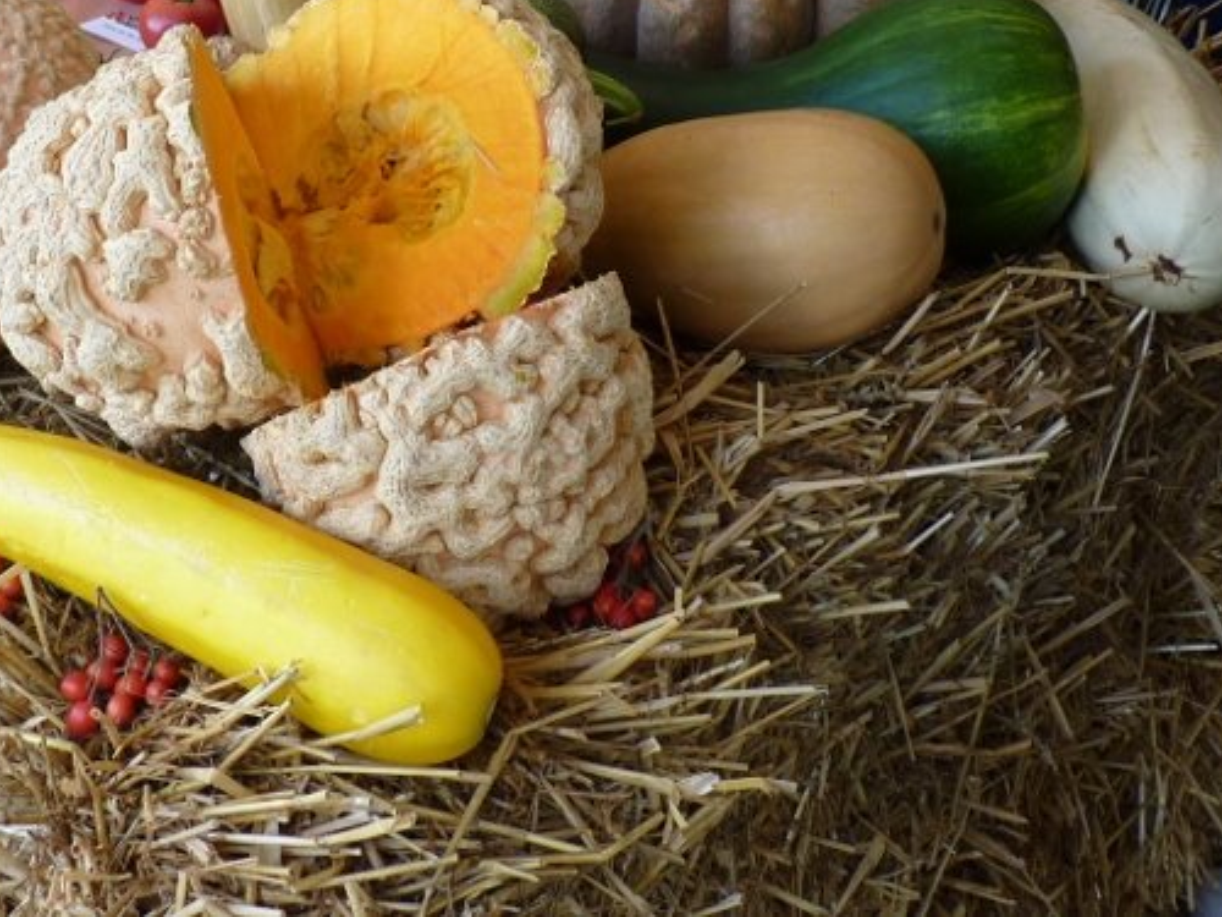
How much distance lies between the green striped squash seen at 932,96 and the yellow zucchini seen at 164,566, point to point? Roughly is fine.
0.5 m
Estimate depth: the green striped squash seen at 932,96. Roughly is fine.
1.3 m
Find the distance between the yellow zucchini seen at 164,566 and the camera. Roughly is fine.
1.1 m
